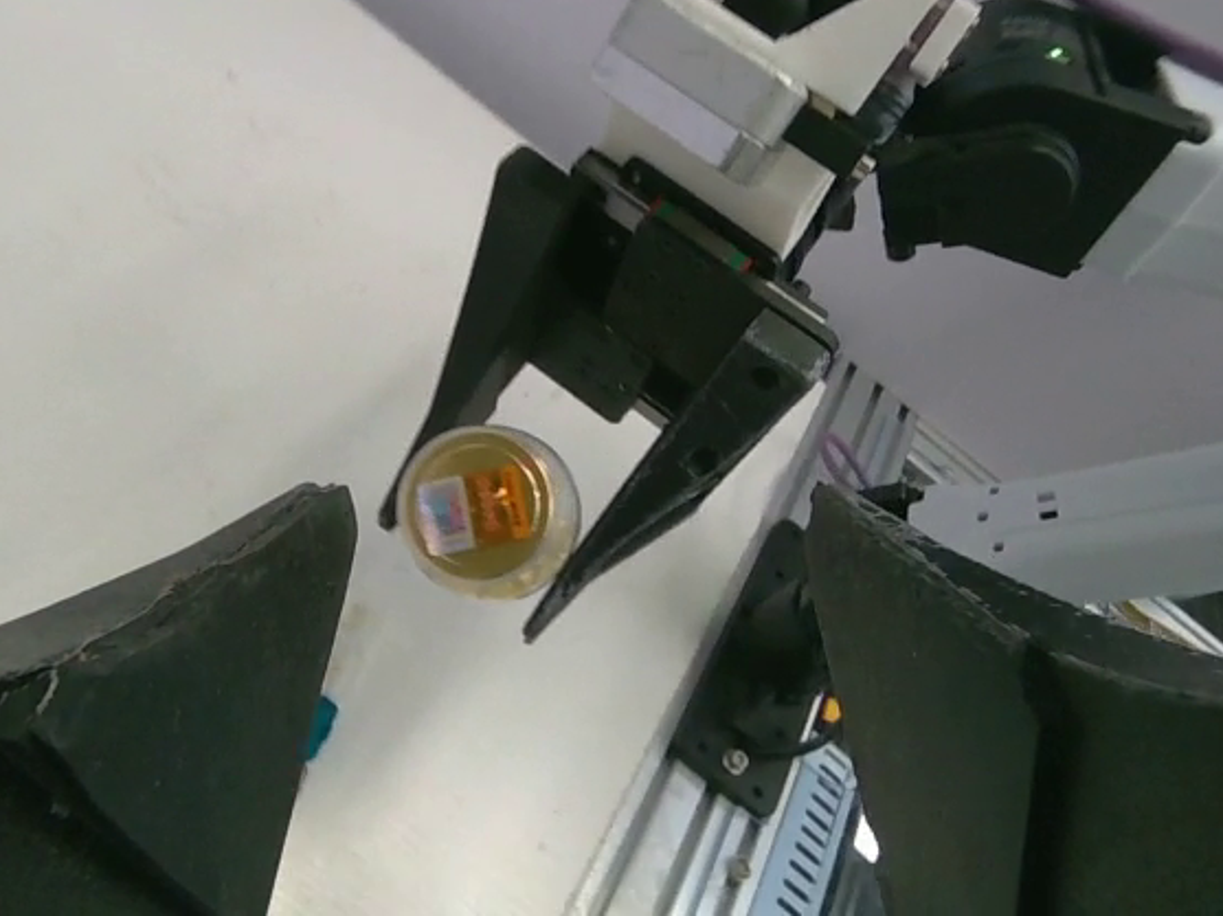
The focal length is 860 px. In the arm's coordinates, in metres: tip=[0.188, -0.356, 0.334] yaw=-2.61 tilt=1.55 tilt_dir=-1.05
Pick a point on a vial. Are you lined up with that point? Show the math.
Vial: at (488, 497)
Going straight down, the gripper lands at: (262, 842)
Error right in the picture ~ 0.004 m
Error up in the picture ~ 0.034 m
Picture right, in the arm's axes = (cos(yaw), sin(yaw)) = (cos(-2.61), sin(-2.61)) = (-0.862, -0.507)
Picture up, in the arm's axes = (-sin(yaw), cos(yaw)) = (0.507, -0.862)
Move = error right * picture right + error up * picture up = 0.004 * (-0.862, -0.507) + 0.034 * (0.507, -0.862) = (0.014, -0.031) m
New position = tip + move = (0.188, -0.356) + (0.014, -0.031) = (0.202, -0.387) m
Distance to move = sqrt(0.014**2 + (-0.031)**2) = 0.034 m
Lined up (within 0.02 m)? 0.034 >= 0.02, so no
